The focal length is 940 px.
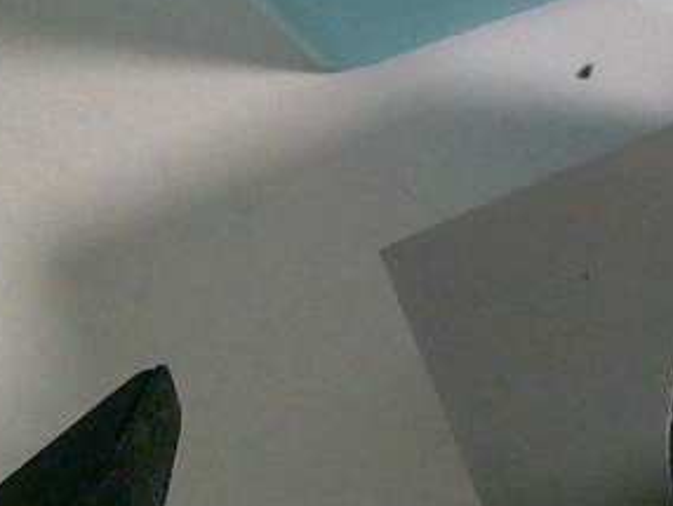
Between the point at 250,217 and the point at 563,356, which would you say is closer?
the point at 563,356

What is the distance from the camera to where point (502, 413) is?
0.108m

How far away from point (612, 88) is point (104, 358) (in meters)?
0.122

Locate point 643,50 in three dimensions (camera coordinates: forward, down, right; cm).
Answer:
(19.2, -4.3, 6.6)

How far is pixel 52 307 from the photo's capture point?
211 mm

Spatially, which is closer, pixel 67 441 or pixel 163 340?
pixel 67 441

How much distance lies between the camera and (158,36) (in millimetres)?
217

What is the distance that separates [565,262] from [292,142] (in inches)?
4.19

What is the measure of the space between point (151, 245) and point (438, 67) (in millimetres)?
73

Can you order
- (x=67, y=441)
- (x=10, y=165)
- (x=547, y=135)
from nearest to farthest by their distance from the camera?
(x=67, y=441), (x=547, y=135), (x=10, y=165)

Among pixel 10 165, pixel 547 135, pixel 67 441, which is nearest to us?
pixel 67 441

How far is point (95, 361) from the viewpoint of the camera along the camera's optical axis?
207 mm

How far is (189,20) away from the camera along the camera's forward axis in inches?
8.50

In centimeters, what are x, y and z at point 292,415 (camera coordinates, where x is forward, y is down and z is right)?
(19.6, 3.3, -0.8)

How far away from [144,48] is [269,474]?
98 mm

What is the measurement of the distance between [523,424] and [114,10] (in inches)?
6.06

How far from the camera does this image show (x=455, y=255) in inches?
4.42

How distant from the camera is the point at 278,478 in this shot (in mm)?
195

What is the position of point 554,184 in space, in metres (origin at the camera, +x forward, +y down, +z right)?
(0.111, -0.008, 0.026)

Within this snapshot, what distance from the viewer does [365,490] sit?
0.191m

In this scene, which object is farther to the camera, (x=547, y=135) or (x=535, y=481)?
(x=547, y=135)

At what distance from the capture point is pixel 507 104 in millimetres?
197
